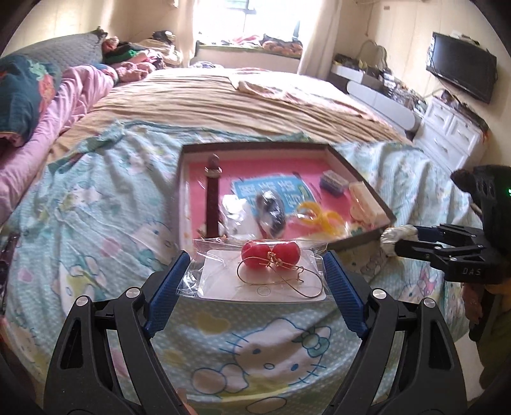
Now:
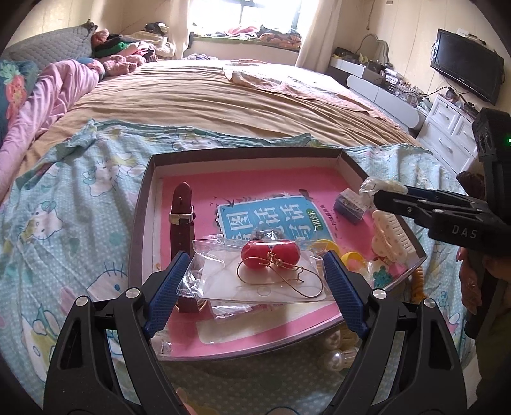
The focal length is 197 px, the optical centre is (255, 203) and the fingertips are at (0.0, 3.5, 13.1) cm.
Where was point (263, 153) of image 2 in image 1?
[266, 146]
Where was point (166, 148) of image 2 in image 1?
[189, 142]
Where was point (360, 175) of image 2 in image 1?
[344, 164]
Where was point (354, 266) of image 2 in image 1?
[334, 223]
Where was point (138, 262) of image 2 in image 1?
[176, 215]
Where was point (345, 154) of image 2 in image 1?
[332, 148]
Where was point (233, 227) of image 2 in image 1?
[243, 193]
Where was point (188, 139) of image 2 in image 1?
[206, 136]
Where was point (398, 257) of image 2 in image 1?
[370, 218]
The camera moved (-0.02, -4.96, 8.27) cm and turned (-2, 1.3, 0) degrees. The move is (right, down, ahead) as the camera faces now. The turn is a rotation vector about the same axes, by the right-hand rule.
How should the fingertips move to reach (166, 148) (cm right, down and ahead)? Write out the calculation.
Match in image 1: (189, 142)
Lens distortion: too large to triangulate
Depth by eye ≈ 30.4 cm
Right of the camera ≈ -15.1 cm
Down from the camera ≈ -9.5 cm
From the fingertips = (right, down, depth) - fingertips = (-15.1, -9.5, 30.4) - (0.0, 3.5, 13.1) = (-15.1, -13.0, 17.3) cm
Is that point where the fingertips would close? no
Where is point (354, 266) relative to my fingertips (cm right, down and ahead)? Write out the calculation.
Match in image 1: (334, 223)
Lens distortion: too large to triangulate
Depth by eye ≈ 18.3 cm
Right of the camera ≈ 10.6 cm
Down from the camera ≈ 6.7 cm
From the fingertips = (right, down, depth) - fingertips = (10.6, 6.7, 18.3) - (0.0, 3.5, 13.1) = (10.6, 3.2, 5.2) cm
Is that point where the fingertips would close? no
